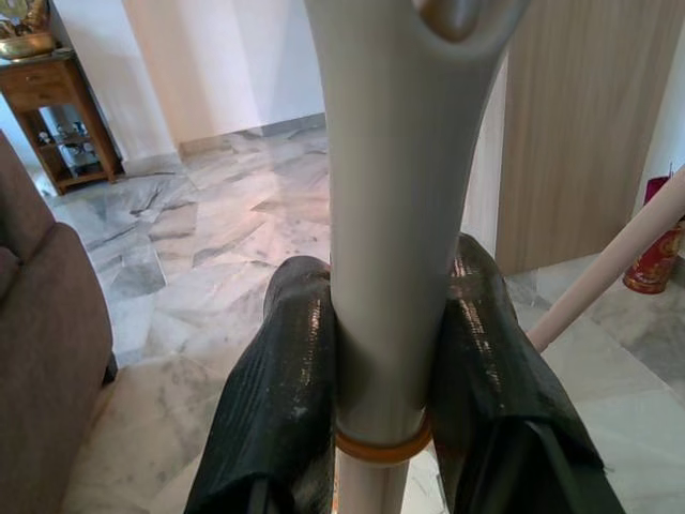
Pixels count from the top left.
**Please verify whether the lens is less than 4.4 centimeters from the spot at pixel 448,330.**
no

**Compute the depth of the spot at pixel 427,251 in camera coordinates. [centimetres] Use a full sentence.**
In this image, the depth of the spot at pixel 427,251 is roughly 6.5 centimeters.

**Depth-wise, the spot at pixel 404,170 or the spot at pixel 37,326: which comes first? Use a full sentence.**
Of the spot at pixel 404,170 and the spot at pixel 37,326, the one in front from the camera's view is the spot at pixel 404,170.

